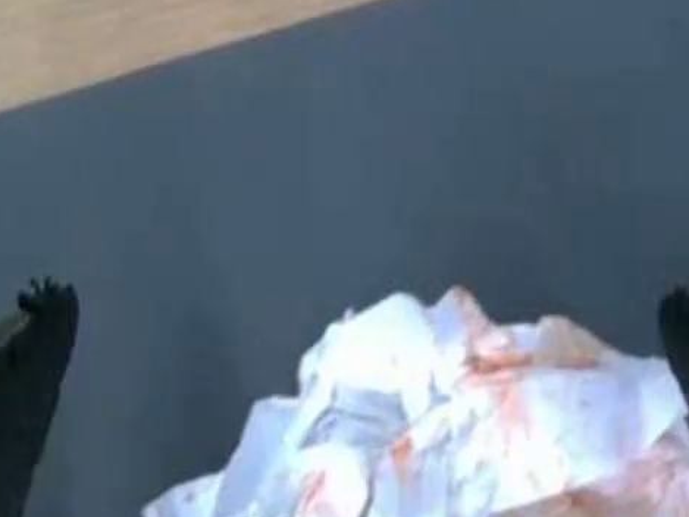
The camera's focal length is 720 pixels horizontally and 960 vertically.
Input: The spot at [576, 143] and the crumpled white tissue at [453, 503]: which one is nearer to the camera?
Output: crumpled white tissue at [453, 503]
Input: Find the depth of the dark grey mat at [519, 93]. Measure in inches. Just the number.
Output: 7.6
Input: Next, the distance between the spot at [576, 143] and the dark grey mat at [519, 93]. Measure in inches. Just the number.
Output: 0.7
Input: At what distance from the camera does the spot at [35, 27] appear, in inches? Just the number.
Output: 7.9
